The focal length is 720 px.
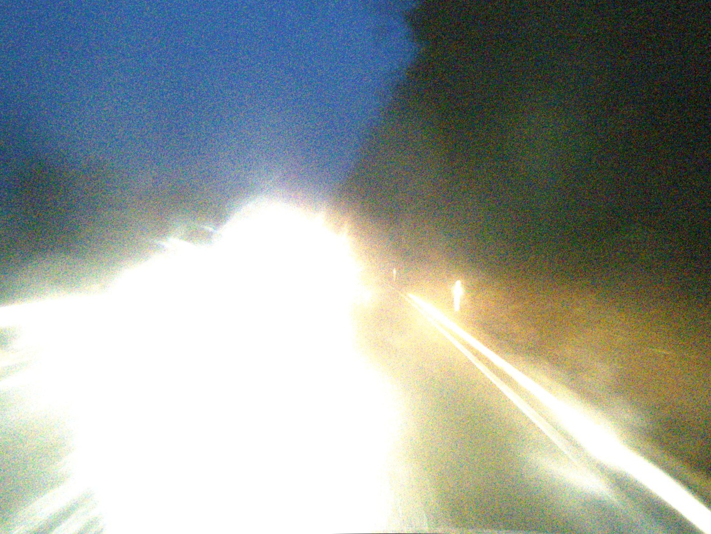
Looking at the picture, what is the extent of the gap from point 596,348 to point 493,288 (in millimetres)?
16728

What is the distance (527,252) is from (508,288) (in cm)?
522

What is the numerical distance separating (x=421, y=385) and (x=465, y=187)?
99.0 feet

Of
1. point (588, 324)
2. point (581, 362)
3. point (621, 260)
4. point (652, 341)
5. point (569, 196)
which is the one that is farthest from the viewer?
point (569, 196)

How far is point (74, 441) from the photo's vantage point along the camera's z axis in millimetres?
6487

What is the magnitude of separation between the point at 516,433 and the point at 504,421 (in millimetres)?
583

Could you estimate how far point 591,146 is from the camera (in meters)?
18.4

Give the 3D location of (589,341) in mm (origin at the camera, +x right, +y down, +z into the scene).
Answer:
(3850, 1175, 11632)

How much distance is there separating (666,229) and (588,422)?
9.34m

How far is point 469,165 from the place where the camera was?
39021 mm

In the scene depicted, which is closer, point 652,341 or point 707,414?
point 707,414

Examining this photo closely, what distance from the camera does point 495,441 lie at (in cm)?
640

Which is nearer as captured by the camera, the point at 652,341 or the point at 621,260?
the point at 652,341

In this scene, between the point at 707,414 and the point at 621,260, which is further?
the point at 621,260

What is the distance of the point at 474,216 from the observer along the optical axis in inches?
1478

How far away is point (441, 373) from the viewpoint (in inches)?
409

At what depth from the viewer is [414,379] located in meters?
9.69

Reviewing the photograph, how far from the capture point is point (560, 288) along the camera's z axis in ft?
64.0

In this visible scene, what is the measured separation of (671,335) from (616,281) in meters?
5.89

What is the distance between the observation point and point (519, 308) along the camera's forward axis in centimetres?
2050

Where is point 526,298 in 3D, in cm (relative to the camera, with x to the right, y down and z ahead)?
(510, 89, 2120)

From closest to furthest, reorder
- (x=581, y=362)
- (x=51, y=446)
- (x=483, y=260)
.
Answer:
(x=51, y=446)
(x=581, y=362)
(x=483, y=260)

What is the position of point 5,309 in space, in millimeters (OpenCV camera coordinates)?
(-5721, 658, 12015)
